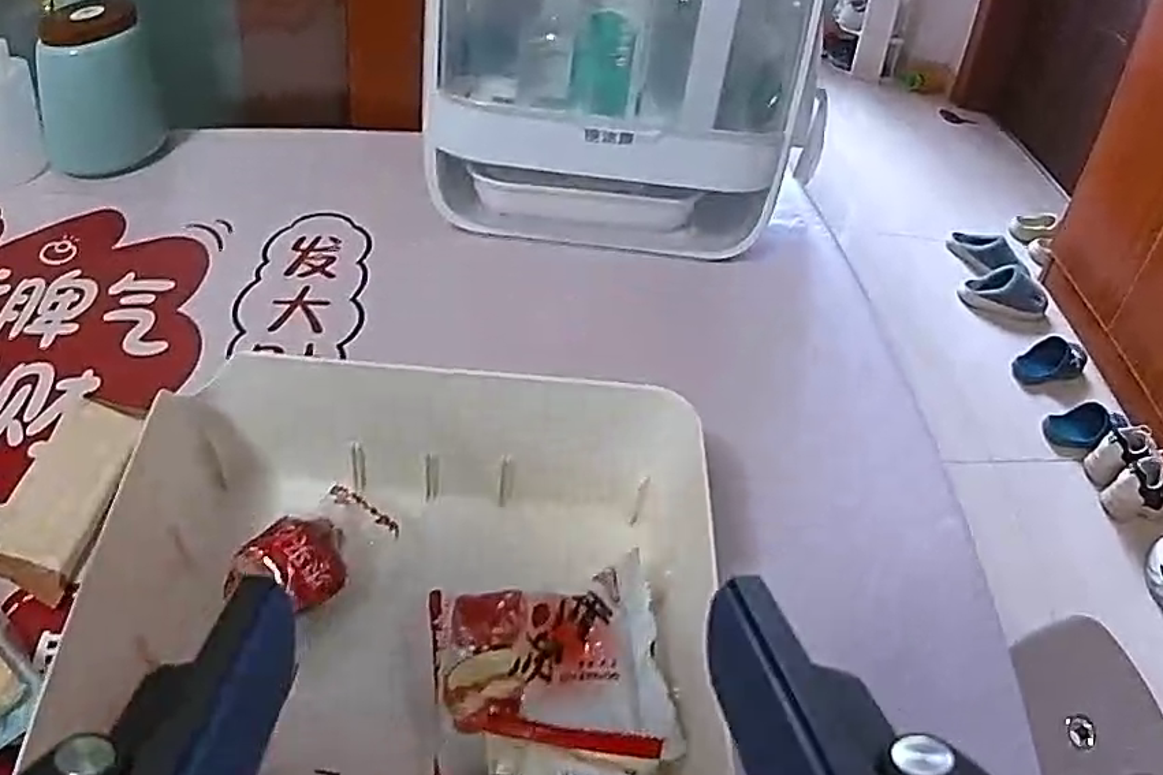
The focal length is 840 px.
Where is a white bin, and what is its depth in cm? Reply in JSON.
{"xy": [697, 472], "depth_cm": 34.2}
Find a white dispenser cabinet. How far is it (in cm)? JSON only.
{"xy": [622, 34], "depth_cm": 49.7}
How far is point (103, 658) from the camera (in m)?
0.281
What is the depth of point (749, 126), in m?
0.502
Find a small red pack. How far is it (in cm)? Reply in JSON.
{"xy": [301, 561], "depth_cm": 35.1}
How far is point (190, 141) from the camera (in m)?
0.675
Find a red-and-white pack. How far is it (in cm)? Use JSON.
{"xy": [554, 649], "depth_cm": 30.7}
